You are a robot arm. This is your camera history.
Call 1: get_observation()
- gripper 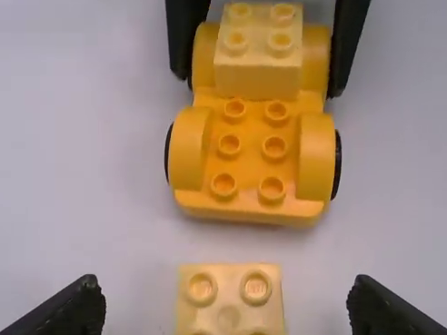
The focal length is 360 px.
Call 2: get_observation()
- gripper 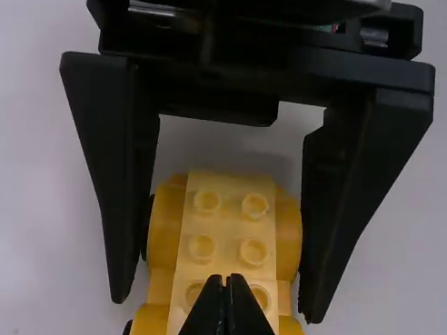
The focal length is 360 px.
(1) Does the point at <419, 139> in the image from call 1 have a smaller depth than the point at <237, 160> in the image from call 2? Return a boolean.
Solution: True
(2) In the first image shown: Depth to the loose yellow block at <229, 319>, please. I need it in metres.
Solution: 0.102 meters
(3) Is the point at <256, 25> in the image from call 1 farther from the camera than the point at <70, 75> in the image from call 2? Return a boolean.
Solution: True
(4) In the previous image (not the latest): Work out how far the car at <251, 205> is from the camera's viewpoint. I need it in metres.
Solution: 0.120 meters
